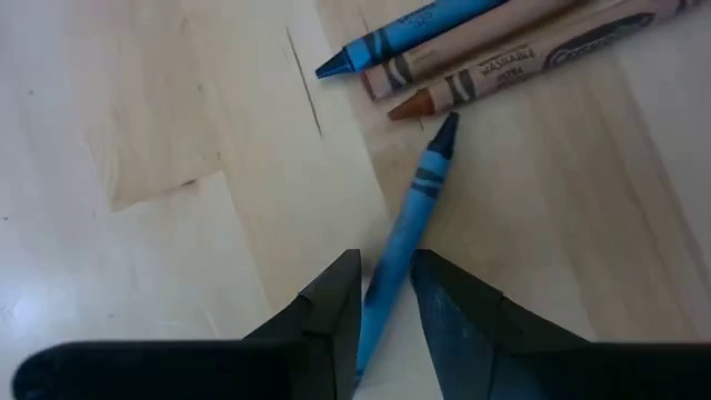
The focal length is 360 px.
Tell me the sideways distance I'd have to cover to line up with the blue crayon located at (x=406, y=227). Measure in cm.
right: 0.2 centimeters
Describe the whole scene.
Several crayons lie on a pale surface with visible wood grain. One blue crayon extends between two black gripper jaws at the bottom, while another blue one and two brownish ones are grouped near the top right.
Using the camera on my hand, how far up or down is the blue crayon located at (x=406, y=227) from where I point, in cm?
up: 1.9 centimeters
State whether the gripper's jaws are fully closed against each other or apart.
The jaws are apart, with a gap between their tips.
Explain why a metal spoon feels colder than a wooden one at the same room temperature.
Metal conducts heat away from your hand faster than wood does.
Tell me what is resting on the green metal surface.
The surface is light wood, with crayons on it.
